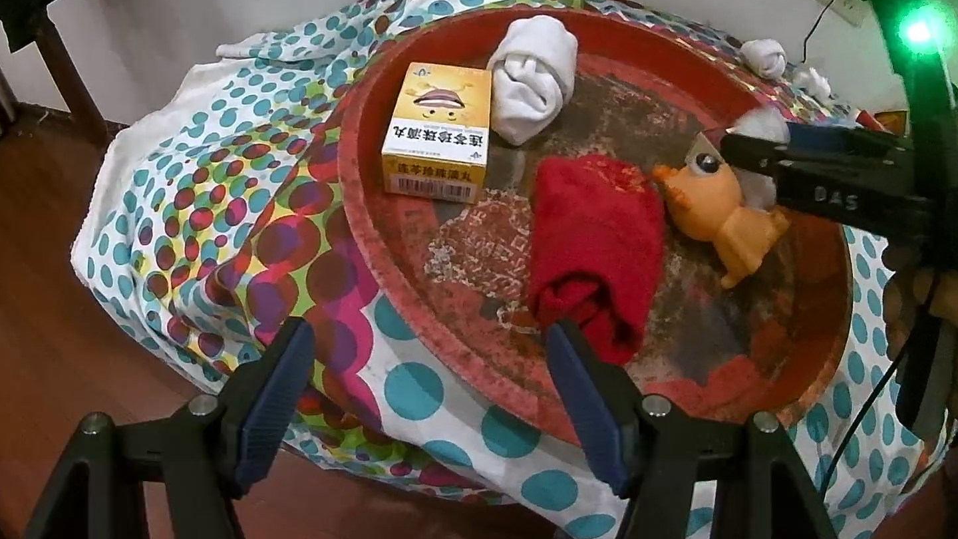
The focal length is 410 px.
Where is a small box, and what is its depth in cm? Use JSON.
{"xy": [434, 156], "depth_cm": 18.9}
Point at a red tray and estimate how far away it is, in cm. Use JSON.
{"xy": [762, 345], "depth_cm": 15.5}
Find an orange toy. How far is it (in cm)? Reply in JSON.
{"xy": [703, 194], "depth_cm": 17.0}
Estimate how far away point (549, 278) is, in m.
0.135
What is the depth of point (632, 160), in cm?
23.6
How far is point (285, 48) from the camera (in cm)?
54.2
